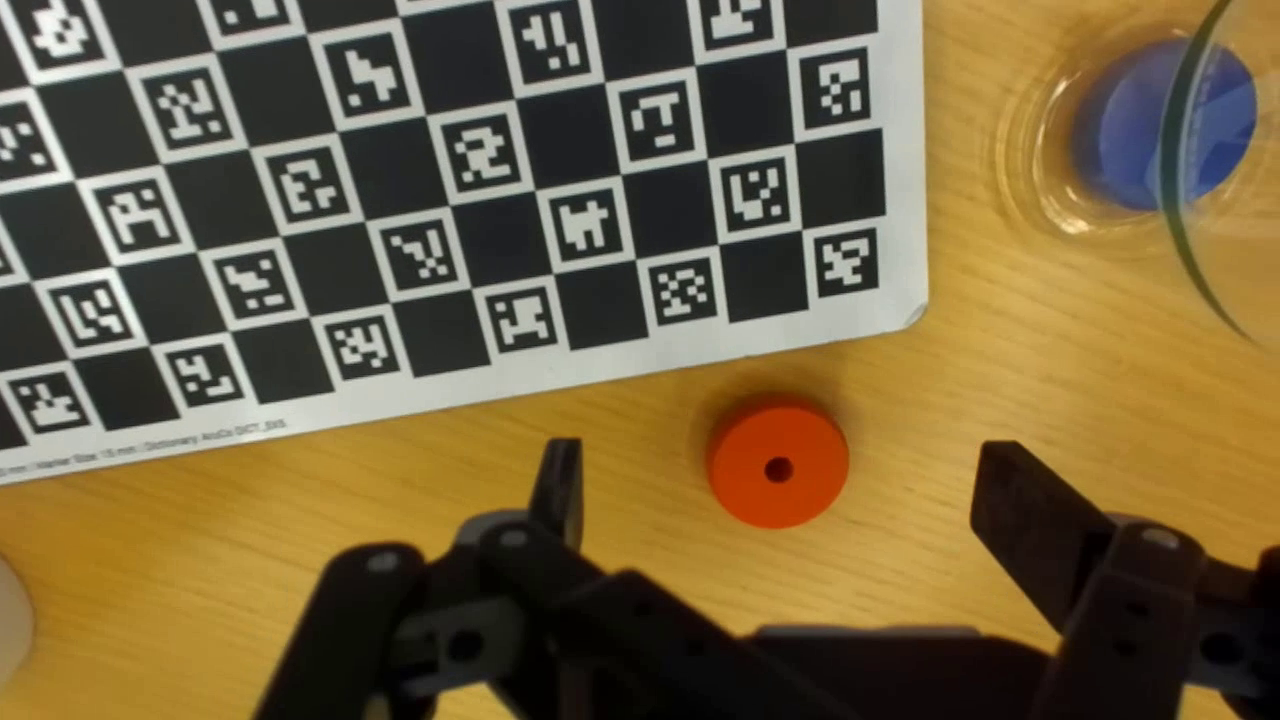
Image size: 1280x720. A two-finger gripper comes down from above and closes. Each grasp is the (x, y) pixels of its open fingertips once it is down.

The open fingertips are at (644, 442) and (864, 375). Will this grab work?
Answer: No

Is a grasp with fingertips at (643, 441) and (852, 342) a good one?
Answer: No

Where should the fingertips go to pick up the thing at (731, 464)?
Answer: [[673, 501], [882, 420]]

